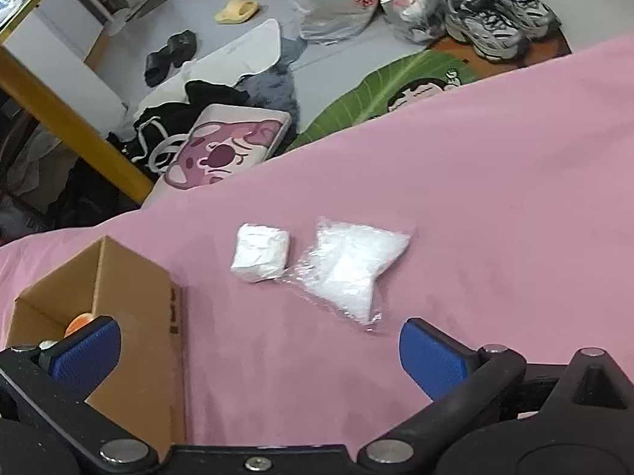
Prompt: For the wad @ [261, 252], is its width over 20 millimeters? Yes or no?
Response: Yes.

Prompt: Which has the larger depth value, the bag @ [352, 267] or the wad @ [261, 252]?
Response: The wad.

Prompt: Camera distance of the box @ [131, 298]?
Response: 34.0 centimeters.

